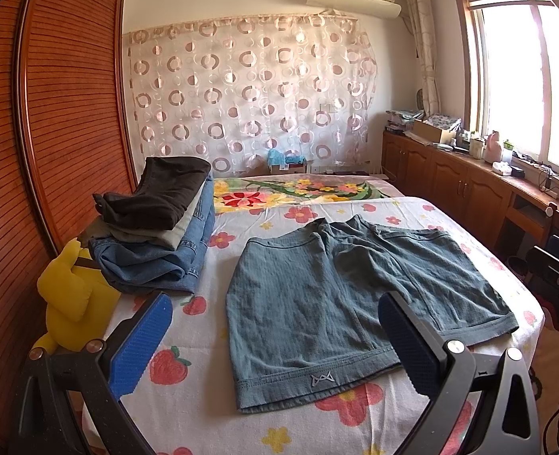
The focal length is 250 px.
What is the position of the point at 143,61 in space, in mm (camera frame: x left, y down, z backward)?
(1138, -1408, -1503)

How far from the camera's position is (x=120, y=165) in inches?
39.40

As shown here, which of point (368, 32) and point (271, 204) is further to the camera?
point (368, 32)

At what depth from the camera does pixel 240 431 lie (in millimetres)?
161

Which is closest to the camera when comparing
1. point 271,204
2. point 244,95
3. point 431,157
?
point 271,204

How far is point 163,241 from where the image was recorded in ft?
0.941

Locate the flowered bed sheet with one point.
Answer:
[271, 429]

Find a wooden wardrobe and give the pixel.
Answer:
(20, 157)

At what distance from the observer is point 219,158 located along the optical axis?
2.045 metres

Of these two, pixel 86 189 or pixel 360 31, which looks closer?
pixel 86 189

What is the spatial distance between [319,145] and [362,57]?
3.118ft

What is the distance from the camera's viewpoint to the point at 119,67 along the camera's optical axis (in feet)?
2.791

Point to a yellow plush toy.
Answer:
[72,301]

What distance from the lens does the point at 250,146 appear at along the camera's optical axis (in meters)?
2.042

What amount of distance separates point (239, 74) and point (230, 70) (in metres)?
0.081

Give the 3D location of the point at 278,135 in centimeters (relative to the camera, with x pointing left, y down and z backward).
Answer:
(0.5, -79.5, -203.1)

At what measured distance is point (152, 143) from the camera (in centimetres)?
188.0

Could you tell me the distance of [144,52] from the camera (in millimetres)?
1465

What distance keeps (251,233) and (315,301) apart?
7.81 inches

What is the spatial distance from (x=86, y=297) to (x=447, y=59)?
2.615 metres
